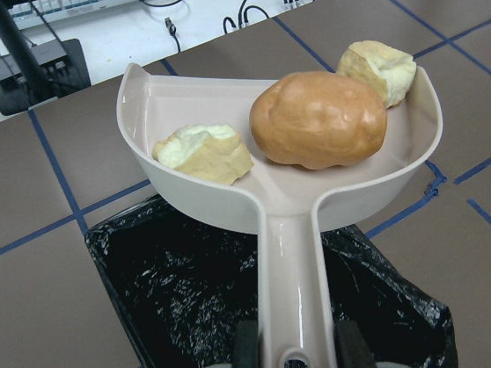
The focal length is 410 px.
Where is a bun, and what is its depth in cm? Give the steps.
Pixel: (319, 119)
Edge pixels: (250, 120), (386, 120)
Size in pixels = 386 - 250 = 136 px
Real size ≈ 7.6 cm
Distance = focal length · real size / size in pixels = 410 · 7.6 / 136 = 22.9 cm
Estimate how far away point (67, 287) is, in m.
0.508
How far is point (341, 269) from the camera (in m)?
0.430
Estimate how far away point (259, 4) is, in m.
0.898
